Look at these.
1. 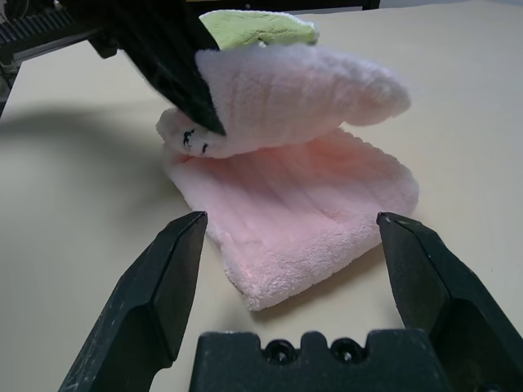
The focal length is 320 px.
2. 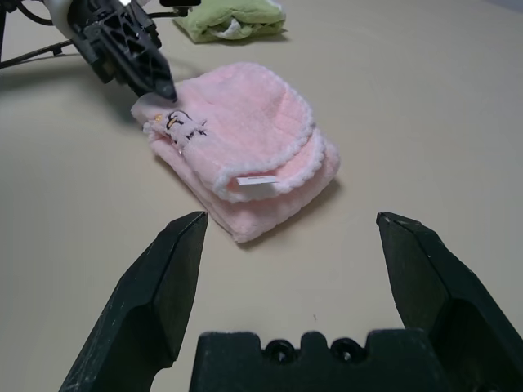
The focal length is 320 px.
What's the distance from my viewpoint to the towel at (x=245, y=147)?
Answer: Approx. 246 mm.
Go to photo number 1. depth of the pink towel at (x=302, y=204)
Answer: Approx. 182 mm.
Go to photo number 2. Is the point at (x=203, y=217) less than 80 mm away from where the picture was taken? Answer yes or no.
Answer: No.
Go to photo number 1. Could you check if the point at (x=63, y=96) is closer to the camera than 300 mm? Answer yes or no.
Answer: No.
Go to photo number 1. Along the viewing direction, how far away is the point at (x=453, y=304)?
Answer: Approx. 77 mm.
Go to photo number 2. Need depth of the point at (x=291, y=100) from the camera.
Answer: Approx. 270 mm.
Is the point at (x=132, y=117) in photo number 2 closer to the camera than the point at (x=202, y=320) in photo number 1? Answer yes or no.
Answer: No.
